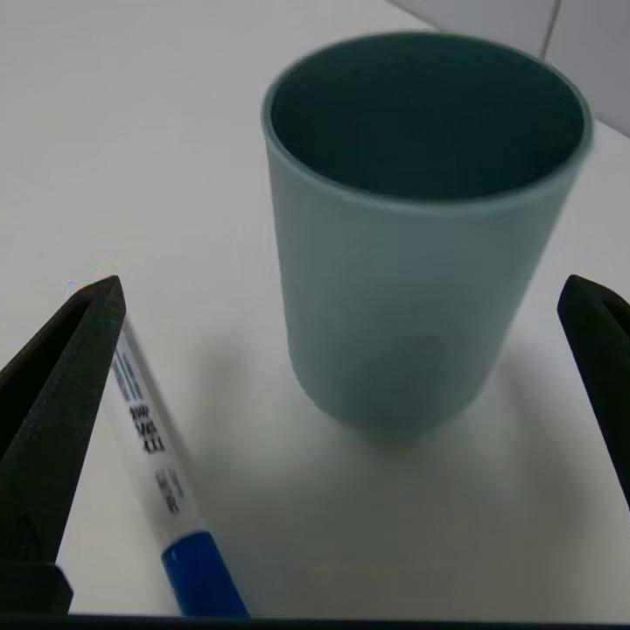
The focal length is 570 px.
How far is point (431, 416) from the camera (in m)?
0.195
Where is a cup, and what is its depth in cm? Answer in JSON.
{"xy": [423, 219], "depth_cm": 11.8}
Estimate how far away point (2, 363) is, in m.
0.223
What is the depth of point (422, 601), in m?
0.163
